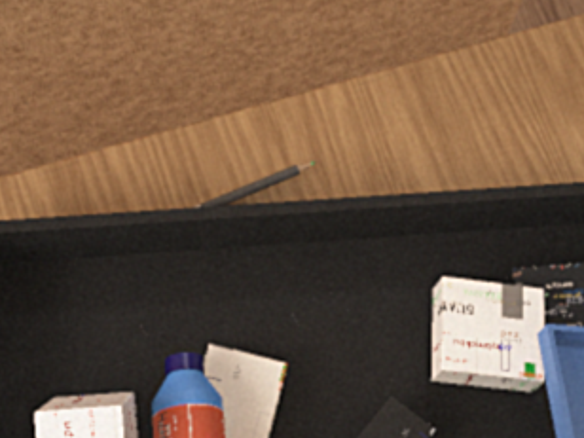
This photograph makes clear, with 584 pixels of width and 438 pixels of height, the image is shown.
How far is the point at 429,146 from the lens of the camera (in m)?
1.48

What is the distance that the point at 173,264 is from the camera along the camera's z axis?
1.42 metres

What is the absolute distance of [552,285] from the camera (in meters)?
1.41

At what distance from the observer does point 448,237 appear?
1.45 m

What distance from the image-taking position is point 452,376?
1.34 metres

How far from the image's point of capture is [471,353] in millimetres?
1340

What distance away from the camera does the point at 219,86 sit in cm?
194.8

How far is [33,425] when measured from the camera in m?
1.37
